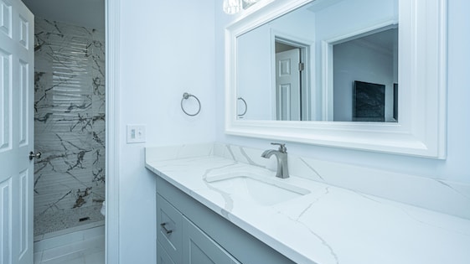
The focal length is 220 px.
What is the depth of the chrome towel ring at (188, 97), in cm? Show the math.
Opposite edges: (190, 93), (190, 116)
Physical size: about 17.5 cm
Size in pixels = 116 - 93 = 23 px
Distance = focal length * physical size / size in pixels = 220 * 17.5 / 23 = 167.4 cm
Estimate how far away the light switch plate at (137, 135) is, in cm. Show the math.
Opposite edges: (126, 134), (145, 134)
Physical size: about 12.7 cm
Size in pixels = 145 - 126 = 19 px
Distance = focal length * physical size / size in pixels = 220 * 12.7 / 19 = 147.1 cm
